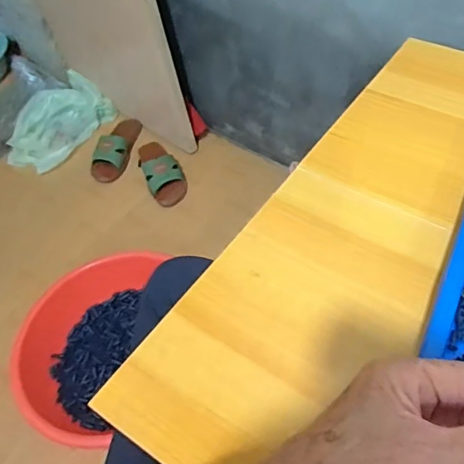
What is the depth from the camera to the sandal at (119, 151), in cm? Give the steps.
Opposite edges: (128, 119), (101, 184)
True size across the line of sight: about 18.0 cm
Size in the image = sqrt((128 - 101)^2 + (184 - 119)^2) = 70 px
Focal length: about 480 px
Depth = focal length * true size / size in the image = 480 * 18.0 / 70 = 123.4 cm
